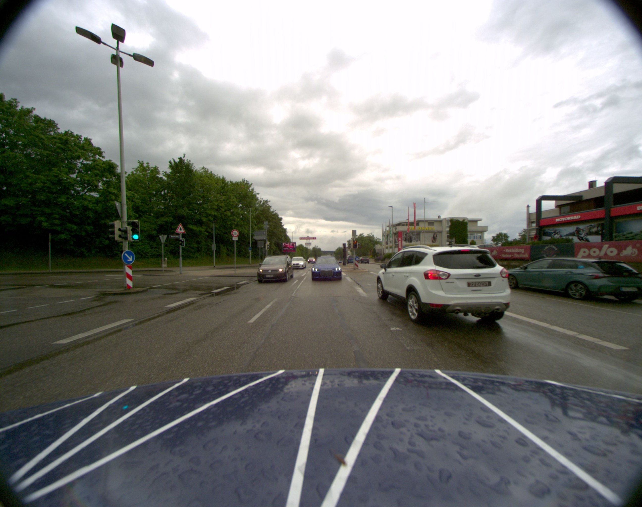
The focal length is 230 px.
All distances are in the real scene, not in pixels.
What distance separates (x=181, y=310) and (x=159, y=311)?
634 millimetres

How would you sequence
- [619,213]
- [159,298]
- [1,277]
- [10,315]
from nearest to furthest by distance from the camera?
[10,315]
[159,298]
[1,277]
[619,213]

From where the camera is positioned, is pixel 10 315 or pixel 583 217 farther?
pixel 583 217

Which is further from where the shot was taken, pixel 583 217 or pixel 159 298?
pixel 583 217

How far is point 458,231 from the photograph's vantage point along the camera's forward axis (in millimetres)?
64919

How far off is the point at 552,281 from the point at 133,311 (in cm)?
1454

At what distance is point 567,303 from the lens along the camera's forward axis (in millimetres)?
7499

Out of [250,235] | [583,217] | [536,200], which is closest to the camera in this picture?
[583,217]

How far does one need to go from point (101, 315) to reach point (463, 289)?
9416 mm

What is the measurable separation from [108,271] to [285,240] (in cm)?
5373

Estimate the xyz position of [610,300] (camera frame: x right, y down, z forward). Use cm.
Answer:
(854, 131, 667)

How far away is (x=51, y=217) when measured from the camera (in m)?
20.8

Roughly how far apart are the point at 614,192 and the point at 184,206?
55.1 m

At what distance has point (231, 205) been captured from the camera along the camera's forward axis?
37801mm

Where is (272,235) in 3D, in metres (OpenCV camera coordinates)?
(-11.83, -4.84, 53.92)

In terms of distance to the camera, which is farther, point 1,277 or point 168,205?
point 168,205

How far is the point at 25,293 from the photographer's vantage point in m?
9.96

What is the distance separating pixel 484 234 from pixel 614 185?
43.5 metres

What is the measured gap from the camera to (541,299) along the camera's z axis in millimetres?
8320

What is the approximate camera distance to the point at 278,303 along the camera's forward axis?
778 centimetres

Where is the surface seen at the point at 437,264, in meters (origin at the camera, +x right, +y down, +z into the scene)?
(2.29, 0.16, 4.48)

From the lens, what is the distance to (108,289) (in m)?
11.2

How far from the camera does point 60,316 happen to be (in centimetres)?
665
